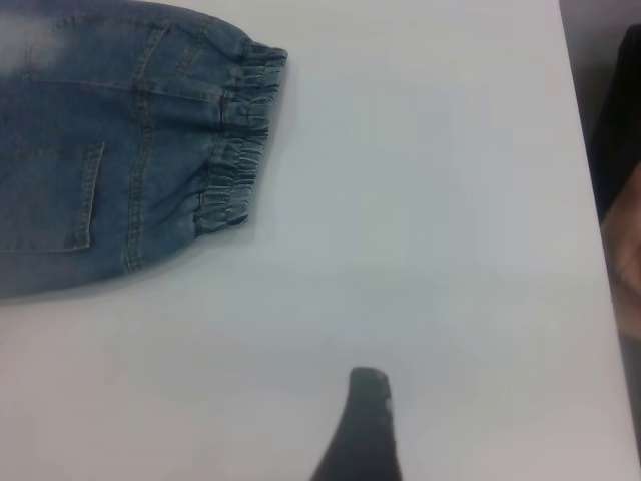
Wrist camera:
### From where this photo was taken, how far away is pixel <117, 107>? Give it in centimetres. Format: JSON
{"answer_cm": 54.1}

### how far away is pixel <303, 75> from pixel <117, 107>
Give it in centimetres. Format: JSON
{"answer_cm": 17.2}

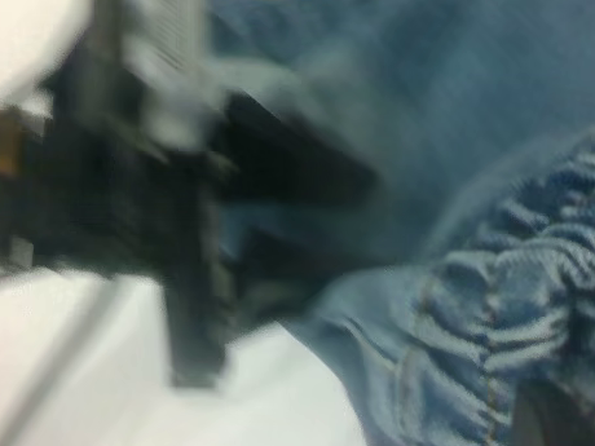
### From where this photo was taken, how far away is pixel <69, 321>? Give it in centimetres. Format: JSON
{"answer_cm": 50.8}

### how far away is pixel <69, 321> from pixel <164, 401>
Give it in centimetres. Format: JSON
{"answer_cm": 11.9}

